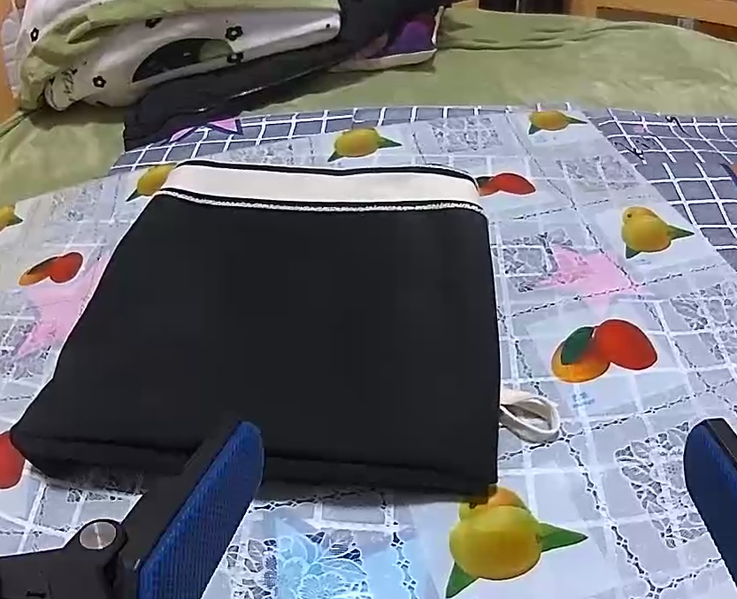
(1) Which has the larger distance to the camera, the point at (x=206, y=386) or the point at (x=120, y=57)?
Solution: The point at (x=120, y=57)
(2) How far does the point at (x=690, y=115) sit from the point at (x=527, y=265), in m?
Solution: 0.478 meters
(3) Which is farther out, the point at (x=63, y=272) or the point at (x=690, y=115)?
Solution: The point at (x=690, y=115)
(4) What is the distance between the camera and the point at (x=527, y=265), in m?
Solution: 0.460 meters
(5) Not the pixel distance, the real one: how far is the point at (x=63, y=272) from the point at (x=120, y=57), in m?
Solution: 0.407 meters
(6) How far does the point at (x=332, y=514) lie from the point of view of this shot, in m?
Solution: 0.307 meters
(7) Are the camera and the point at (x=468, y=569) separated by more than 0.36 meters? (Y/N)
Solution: N
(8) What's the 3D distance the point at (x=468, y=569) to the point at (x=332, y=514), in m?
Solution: 0.086 meters
